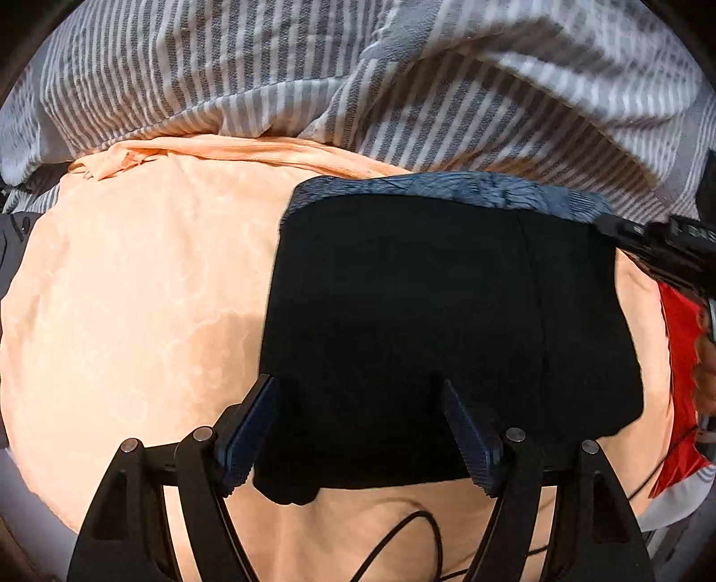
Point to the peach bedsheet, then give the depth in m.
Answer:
(134,291), 0.179 m

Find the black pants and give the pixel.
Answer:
[439,323]

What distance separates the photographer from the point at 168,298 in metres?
0.186

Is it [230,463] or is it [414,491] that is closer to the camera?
[230,463]

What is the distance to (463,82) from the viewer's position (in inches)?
5.73

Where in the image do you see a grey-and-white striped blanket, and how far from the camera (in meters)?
(358,80), 0.160 meters

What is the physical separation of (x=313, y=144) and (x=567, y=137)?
0.235 metres

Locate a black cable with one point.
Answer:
[391, 532]

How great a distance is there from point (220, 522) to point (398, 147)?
0.873 ft

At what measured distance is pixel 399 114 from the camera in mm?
185

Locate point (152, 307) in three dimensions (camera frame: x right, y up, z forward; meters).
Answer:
(-0.171, -0.001, 0.181)

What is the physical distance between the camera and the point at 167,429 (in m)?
0.161

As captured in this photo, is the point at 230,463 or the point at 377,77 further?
the point at 377,77

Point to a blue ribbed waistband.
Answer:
(447,190)

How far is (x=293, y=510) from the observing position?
161mm

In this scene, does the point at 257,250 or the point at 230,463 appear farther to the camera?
the point at 257,250

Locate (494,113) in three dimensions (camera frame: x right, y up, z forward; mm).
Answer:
(110, 158, 166)

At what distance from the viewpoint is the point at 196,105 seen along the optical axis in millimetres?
156

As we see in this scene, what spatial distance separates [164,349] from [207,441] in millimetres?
155

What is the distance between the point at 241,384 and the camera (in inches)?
7.22

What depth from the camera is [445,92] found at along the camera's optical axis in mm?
158

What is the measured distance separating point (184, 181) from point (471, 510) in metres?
0.393

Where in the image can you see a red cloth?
(680, 358)
